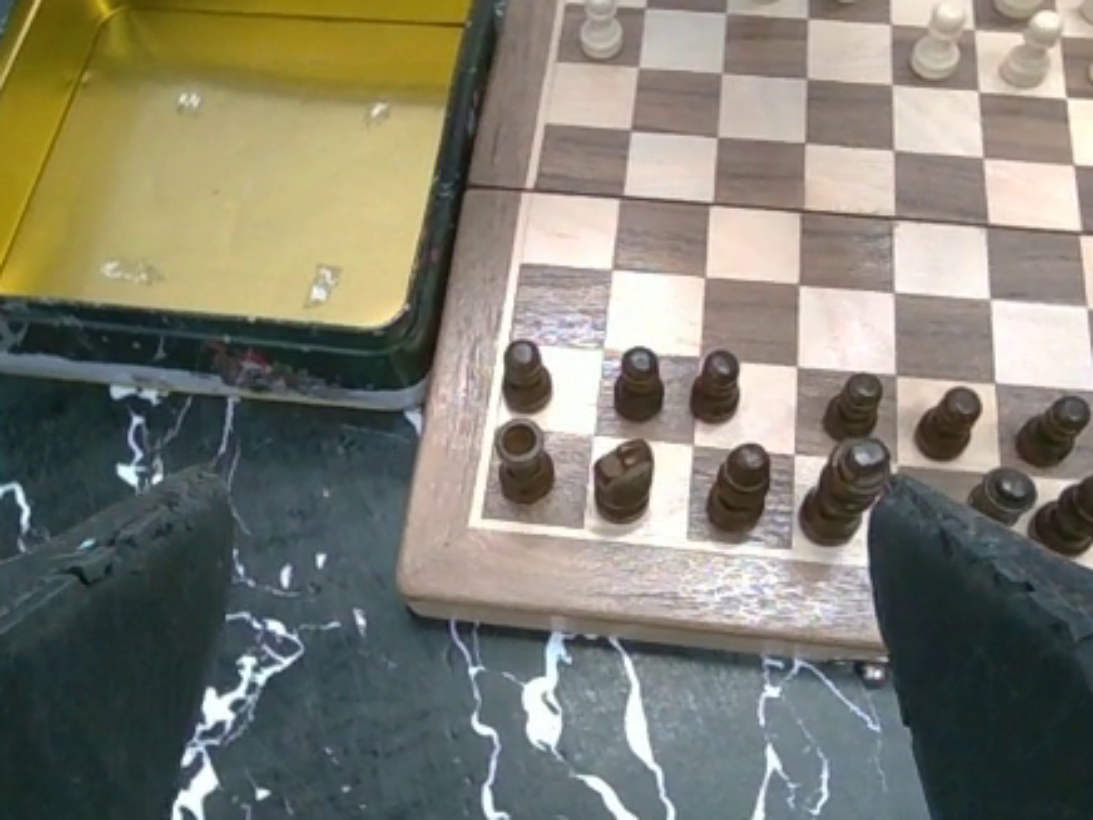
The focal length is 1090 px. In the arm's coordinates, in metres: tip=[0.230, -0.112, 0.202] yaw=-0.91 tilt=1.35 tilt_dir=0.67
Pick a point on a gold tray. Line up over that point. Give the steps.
Gold tray: pixel (196, 149)
Going straight down, the gripper lands at: (578, 723)
Error right in the picture ≈ -0.145 m
Error up in the picture ≈ 0.213 m
Picture right, in the arm's axes = (cos(yaw), sin(yaw)) = (cos(-0.91), sin(-0.91)) = (0.614, -0.790)
Picture up, in the arm's axes = (-sin(yaw), cos(yaw)) = (0.790, 0.614)
Move = error right × picture right + error up × picture up = -0.145 × (0.614, -0.790) + 0.213 × (0.790, 0.614) = (0.079, 0.245) m
Target = tip + move = (0.230, -0.112) + (0.079, 0.245) = (0.309, 0.133) m
Distance to move = √(0.079² + 0.245²) = 0.257 m
Lined up to begin with (within 0.02 m)? 0.257 ≥ 0.02, so no
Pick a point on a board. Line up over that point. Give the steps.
Board: pixel (793, 206)
Going straight down, the gripper lands at: (578, 723)
Error right in the picture ≈ 0.075 m
Error up in the picture ≈ 0.163 m
Picture right, in the arm's axes = (cos(yaw), sin(yaw)) = (cos(-0.91), sin(-0.91)) = (0.614, -0.790)
Picture up, in the arm's axes = (-sin(yaw), cos(yaw)) = (0.790, 0.614)
Move = error right × picture right + error up × picture up = 0.075 × (0.614, -0.790) + 0.163 × (0.790, 0.614) = (0.175, 0.041) m
Target = tip + move = (0.230, -0.112) + (0.175, 0.041) = (0.405, -0.071) m
Distance to move = √(0.175² + 0.041²) = 0.180 m
Lined up to begin with (within 0.02 m)? 0.180 ≥ 0.02, so no
